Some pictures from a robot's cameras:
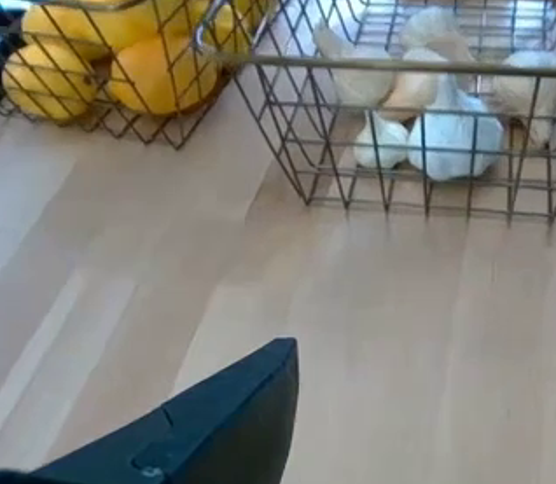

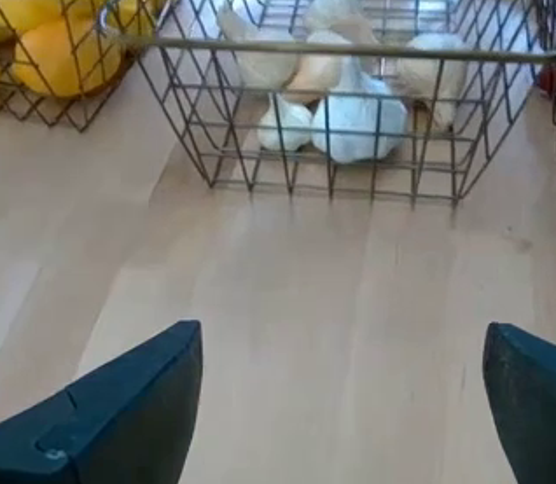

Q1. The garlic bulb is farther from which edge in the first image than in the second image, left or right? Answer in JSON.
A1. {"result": "left"}

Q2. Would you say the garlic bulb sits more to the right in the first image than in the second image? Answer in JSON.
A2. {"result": "yes"}

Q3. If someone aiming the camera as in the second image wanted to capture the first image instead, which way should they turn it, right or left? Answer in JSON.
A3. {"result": "left"}

